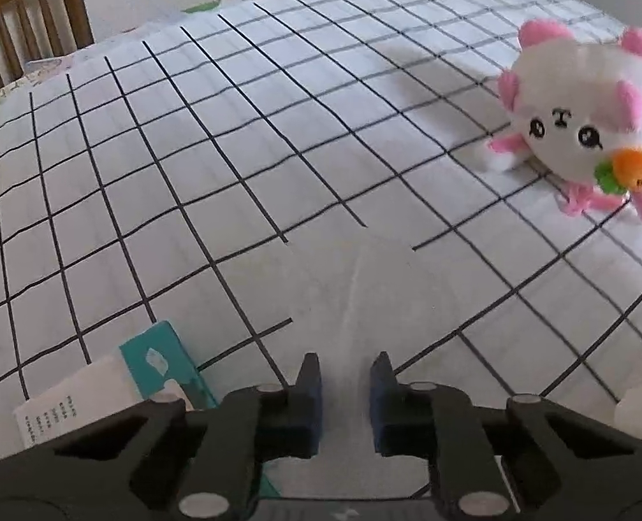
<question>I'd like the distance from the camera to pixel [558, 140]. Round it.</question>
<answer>Close to 23 cm.</answer>
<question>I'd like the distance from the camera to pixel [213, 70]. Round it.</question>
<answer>Close to 35 cm.</answer>
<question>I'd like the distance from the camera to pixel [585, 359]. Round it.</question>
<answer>Close to 19 cm.</answer>
